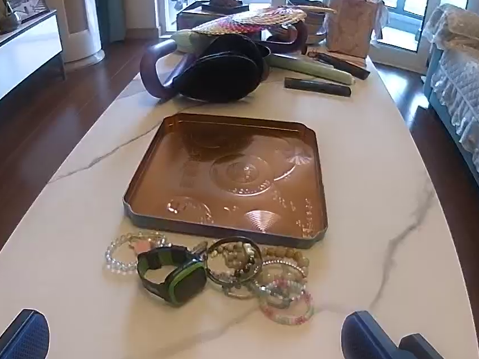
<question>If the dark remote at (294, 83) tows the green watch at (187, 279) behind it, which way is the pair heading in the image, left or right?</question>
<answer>Right.</answer>
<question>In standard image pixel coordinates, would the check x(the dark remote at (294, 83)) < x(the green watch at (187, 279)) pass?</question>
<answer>No.</answer>
